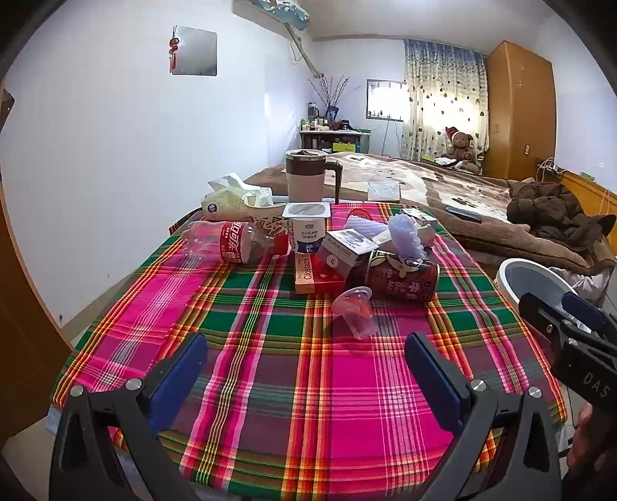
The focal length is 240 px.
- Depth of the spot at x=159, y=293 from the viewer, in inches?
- Estimated at 10.8 in.
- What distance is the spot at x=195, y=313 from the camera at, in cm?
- Its depth is about 24.8 cm.
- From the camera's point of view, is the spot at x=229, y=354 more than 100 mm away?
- Yes
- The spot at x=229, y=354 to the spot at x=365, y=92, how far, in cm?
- My estimate is 301.8 cm.
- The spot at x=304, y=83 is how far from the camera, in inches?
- The depth is 83.6 in.
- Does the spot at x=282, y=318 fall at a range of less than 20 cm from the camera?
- No
